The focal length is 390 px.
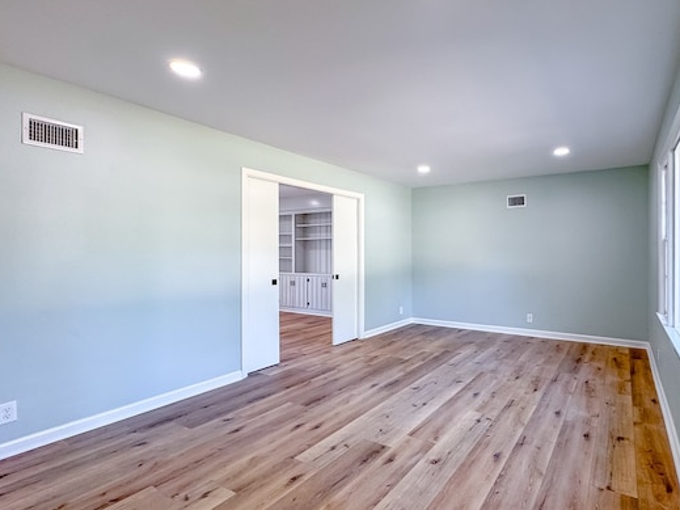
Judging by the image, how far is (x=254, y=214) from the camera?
4274 millimetres

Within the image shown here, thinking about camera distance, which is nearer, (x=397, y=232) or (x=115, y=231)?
(x=115, y=231)

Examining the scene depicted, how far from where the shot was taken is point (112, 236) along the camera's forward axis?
306 cm

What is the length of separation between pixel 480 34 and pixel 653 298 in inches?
152

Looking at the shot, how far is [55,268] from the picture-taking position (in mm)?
2776

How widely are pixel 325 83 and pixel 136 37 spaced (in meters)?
1.13

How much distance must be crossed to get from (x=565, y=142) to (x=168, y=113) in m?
3.85

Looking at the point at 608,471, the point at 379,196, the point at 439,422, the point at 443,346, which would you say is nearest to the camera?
the point at 608,471

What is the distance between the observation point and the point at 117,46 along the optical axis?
229 centimetres

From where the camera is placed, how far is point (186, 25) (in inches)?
80.9

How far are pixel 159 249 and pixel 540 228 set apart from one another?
509 cm

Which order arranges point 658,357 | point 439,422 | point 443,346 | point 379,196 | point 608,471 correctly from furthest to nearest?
point 379,196 > point 443,346 > point 658,357 > point 439,422 > point 608,471

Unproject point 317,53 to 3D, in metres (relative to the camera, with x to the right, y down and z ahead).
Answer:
(-0.12, -1.19, 2.30)

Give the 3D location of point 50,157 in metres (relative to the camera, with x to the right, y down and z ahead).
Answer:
(-1.97, -0.66, 2.77)

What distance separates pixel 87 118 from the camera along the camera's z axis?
2928mm

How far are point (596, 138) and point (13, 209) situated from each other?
4.91 metres

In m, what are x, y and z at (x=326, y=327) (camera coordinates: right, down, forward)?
(-0.21, 1.29, 6.92)

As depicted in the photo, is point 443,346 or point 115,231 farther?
point 443,346

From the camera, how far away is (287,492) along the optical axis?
6.93 ft

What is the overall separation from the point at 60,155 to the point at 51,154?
5 cm

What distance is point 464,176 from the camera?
18.9 feet

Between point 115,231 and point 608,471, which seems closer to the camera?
point 608,471

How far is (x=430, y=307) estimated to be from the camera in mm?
6764
